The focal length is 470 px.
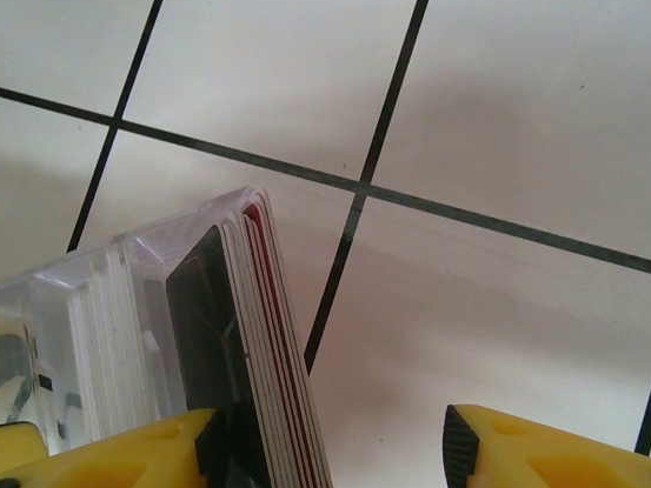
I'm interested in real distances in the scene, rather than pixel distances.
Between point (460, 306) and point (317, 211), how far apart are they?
0.184ft

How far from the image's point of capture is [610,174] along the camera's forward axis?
0.14 meters

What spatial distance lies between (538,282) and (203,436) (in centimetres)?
10.9

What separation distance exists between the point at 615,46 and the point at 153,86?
0.521 feet

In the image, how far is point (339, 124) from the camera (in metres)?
0.16

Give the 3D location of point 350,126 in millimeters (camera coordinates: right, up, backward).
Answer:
(8, 40, -160)

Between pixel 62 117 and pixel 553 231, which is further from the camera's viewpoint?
pixel 62 117

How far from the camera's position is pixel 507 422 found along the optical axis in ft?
0.26

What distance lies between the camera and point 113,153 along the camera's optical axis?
17.7cm

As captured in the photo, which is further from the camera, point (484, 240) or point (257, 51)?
point (257, 51)

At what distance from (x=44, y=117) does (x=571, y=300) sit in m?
0.20

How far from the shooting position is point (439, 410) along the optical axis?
141 mm

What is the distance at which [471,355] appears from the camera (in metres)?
0.14

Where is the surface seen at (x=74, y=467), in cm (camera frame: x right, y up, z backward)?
(-3.7, -3.3, -6.7)

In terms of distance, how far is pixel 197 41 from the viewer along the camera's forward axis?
0.18 metres

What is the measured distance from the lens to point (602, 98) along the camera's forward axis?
0.475ft

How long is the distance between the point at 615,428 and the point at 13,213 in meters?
0.22

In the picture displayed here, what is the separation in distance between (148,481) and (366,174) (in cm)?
11.6

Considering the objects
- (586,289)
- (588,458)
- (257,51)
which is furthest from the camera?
(257,51)

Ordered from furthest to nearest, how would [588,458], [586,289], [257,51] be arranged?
[257,51] → [586,289] → [588,458]

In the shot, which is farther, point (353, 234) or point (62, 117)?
point (62, 117)

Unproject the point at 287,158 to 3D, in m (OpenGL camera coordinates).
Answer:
(-0.013, 0.030, -0.163)

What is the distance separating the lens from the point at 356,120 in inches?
6.29
